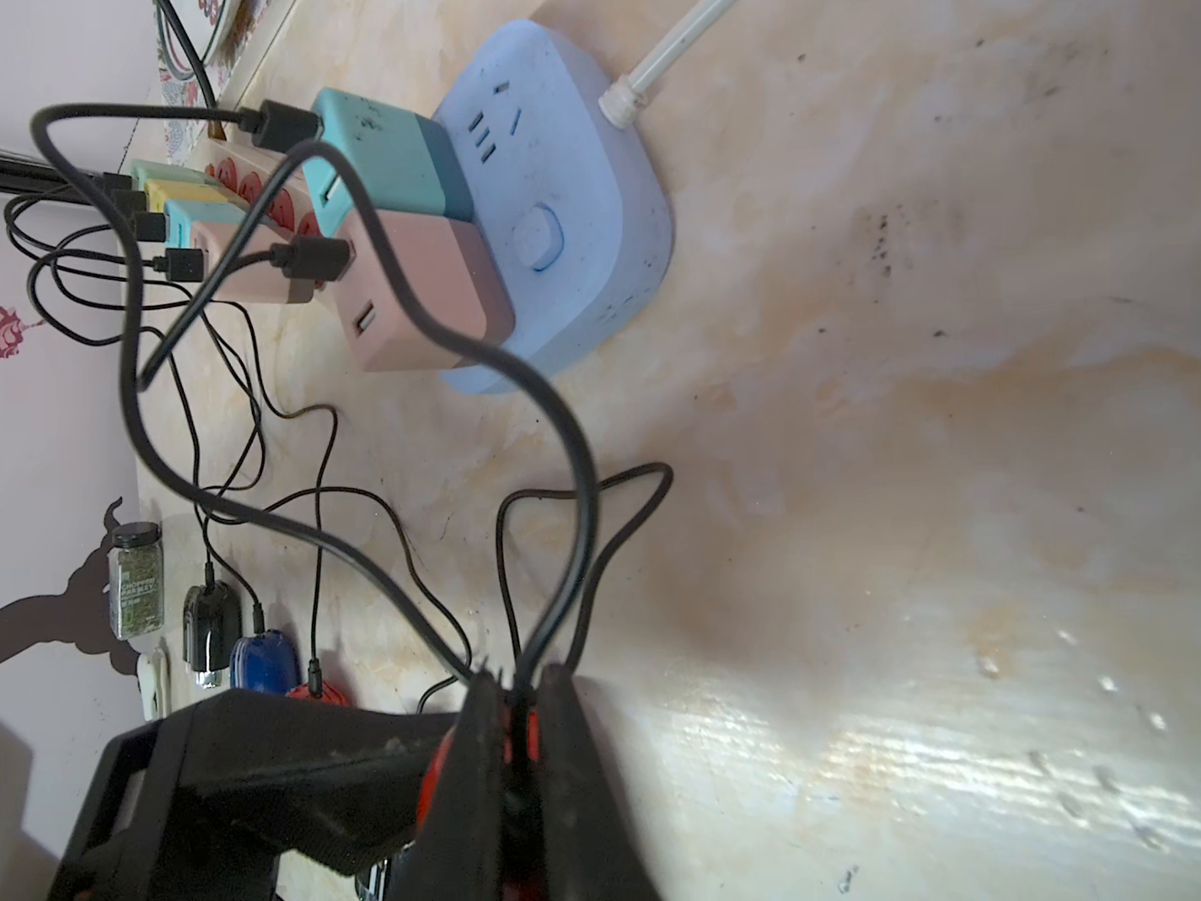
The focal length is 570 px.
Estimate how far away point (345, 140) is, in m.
0.169
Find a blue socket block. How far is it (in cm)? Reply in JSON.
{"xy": [574, 218], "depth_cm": 16.6}
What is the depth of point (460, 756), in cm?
7.3
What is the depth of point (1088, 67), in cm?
11.2
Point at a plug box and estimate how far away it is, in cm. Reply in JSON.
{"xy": [439, 246], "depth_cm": 17.4}
